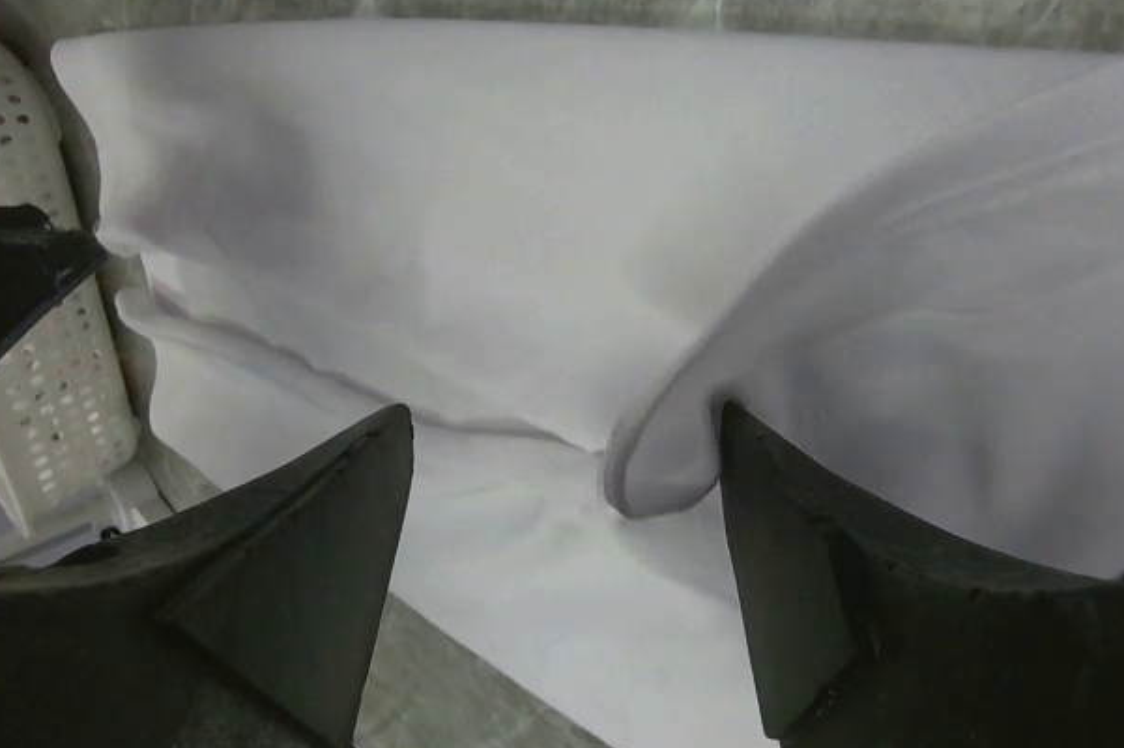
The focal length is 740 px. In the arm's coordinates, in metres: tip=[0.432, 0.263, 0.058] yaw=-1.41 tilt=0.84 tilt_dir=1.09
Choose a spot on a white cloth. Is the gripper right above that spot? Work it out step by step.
White cloth: pixel (481, 223)
Going straight down, the gripper lands at: (660, 368)
Offset right in the picture ≈ -0.065 m
Offset up in the picture ≈ 0.022 m
Picture right, in the arm's axes = (cos(yaw), sin(yaw)) = (cos(-1.41), sin(-1.41)) = (0.160, -0.987)
Picture up, in the arm's axes = (-sin(yaw), cos(yaw)) = (0.987, 0.160)
Move = offset right · picture right + offset up · picture up = -0.065 · (0.160, -0.987) + 0.022 · (0.987, 0.160) = (0.011, 0.068) m
New position = tip + move = (0.432, 0.263) + (0.011, 0.068) = (0.443, 0.331) m
Distance to move = √(0.011² + 0.068²) = 0.069 m
Lined up (within 0.02 m)? 0.069 ≥ 0.02, so no
